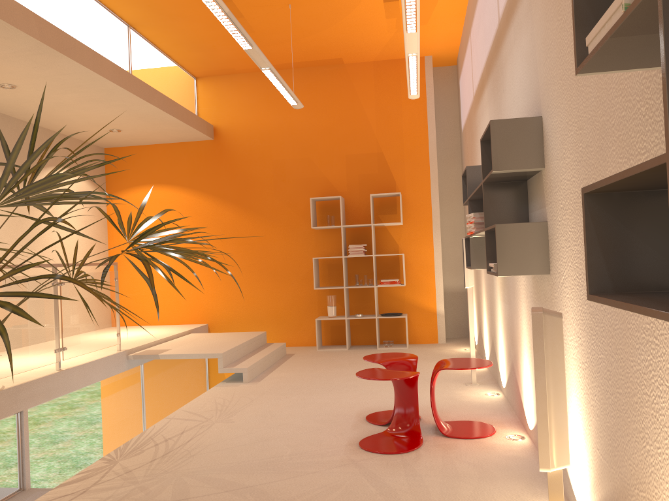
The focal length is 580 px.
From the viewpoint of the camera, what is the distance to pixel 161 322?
27.1 feet

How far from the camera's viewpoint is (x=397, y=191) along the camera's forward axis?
780 centimetres

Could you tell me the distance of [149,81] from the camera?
6.81 m

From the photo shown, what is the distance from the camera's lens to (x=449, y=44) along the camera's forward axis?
24.1 ft

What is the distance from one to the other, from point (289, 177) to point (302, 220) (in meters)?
0.62

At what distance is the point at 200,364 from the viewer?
26.1 ft

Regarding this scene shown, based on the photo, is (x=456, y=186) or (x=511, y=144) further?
(x=456, y=186)

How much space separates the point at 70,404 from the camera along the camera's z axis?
16.4 ft

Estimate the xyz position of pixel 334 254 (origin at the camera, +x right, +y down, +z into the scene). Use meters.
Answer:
(0.00, 0.06, 7.92)

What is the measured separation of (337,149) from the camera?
7927 millimetres

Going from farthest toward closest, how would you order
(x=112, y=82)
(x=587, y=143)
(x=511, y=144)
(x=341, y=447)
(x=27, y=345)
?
1. (x=112, y=82)
2. (x=27, y=345)
3. (x=341, y=447)
4. (x=511, y=144)
5. (x=587, y=143)

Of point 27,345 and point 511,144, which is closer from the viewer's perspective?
point 511,144

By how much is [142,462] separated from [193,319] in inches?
188

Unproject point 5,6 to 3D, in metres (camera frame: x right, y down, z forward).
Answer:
(-2.31, -1.72, 4.07)

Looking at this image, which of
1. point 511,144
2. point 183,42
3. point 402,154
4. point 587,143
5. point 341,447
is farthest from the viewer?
point 402,154

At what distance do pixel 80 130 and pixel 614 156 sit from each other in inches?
273

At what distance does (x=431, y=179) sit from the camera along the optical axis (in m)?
7.74

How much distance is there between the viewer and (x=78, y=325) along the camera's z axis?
16.9ft

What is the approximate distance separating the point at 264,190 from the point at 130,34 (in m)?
2.61

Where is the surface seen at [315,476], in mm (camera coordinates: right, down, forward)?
(-101, 1234, 3157)

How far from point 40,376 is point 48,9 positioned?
10.1 feet

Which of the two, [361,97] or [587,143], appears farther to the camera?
[361,97]

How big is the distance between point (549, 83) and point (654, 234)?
1588mm
